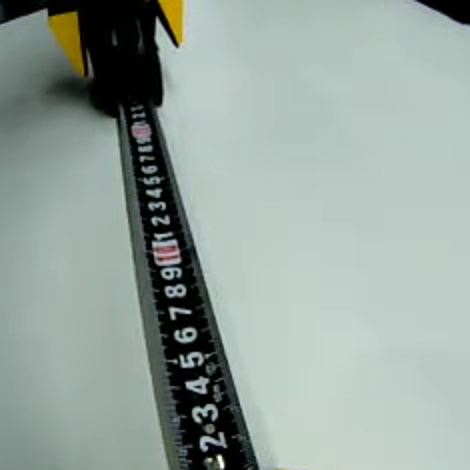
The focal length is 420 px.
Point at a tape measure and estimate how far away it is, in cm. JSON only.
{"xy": [205, 421], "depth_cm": 13.0}
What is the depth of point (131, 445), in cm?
13.6
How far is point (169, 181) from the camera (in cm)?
21.0
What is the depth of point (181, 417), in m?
0.132
